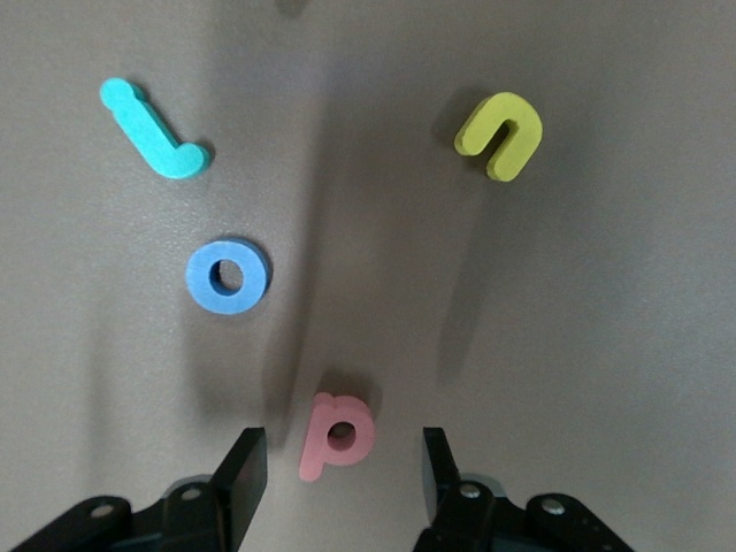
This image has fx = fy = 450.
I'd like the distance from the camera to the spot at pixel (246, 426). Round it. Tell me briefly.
6 inches from the camera.
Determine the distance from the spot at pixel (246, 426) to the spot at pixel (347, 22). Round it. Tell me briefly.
approx 6 inches
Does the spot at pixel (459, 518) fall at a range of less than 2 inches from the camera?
No.
